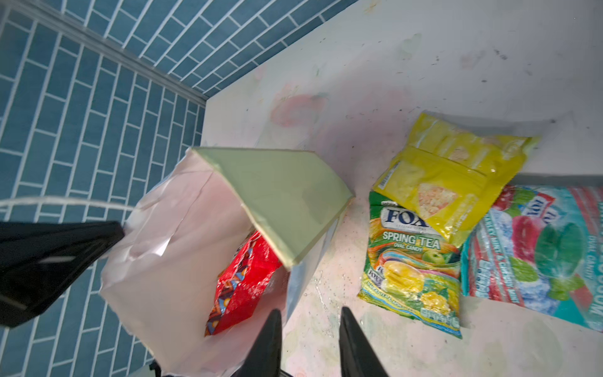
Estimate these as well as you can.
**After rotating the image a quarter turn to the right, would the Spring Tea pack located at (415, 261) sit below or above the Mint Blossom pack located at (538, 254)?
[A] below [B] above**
[B] above

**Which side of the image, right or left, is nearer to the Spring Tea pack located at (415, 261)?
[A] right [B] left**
[A] right

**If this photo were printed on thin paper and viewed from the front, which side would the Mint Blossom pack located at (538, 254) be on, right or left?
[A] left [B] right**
[B] right

